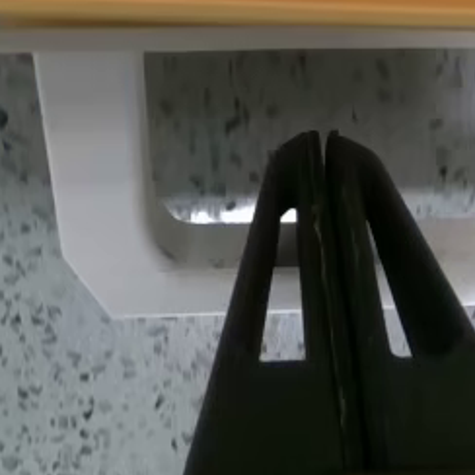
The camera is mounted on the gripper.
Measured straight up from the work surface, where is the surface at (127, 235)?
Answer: Approx. 0.026 m.
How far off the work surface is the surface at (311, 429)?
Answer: Approx. 0.078 m.
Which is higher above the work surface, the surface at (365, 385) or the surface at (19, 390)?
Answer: The surface at (365, 385).
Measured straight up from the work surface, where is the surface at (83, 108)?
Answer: Approx. 0.024 m.
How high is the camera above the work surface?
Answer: Approx. 0.132 m.
